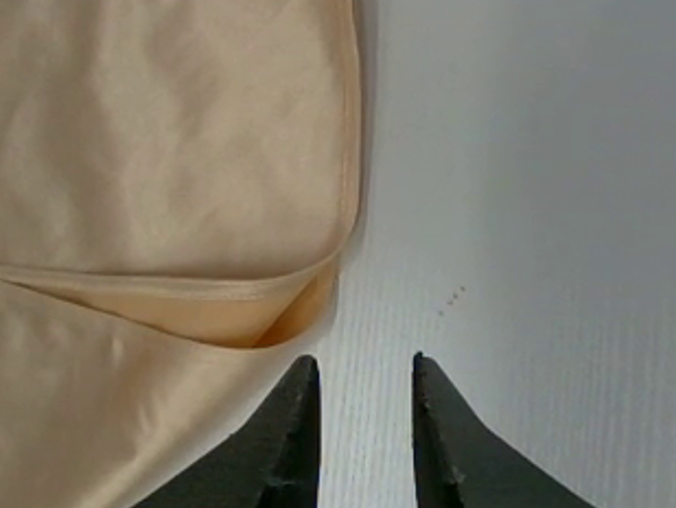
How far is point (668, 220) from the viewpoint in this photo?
279 mm

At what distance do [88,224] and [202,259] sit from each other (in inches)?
2.36

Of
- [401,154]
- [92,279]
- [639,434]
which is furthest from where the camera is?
[92,279]

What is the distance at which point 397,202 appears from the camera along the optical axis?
31.7cm

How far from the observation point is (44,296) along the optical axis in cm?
38.1

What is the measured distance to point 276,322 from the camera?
33.4cm

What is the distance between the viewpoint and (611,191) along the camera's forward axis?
28.6 centimetres

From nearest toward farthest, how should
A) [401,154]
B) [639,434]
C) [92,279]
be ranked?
[639,434]
[401,154]
[92,279]

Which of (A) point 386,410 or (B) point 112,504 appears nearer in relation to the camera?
(A) point 386,410

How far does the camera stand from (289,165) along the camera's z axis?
0.333 m

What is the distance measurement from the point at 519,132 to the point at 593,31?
4.2cm

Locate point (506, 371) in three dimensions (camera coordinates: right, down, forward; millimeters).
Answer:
(60, 41, 301)

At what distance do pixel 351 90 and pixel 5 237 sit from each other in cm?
17.9

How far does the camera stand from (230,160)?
34.4 cm

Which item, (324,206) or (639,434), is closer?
(639,434)

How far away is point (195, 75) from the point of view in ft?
1.150

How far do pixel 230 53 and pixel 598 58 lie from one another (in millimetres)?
144

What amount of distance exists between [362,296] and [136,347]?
0.101 meters

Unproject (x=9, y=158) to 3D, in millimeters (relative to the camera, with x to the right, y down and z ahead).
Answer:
(-148, -43, 391)

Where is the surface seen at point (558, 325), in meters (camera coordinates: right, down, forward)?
(0.077, 0.025, 0.294)

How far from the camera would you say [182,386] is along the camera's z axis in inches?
13.63

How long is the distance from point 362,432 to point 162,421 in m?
0.085

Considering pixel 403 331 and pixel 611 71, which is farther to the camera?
pixel 403 331
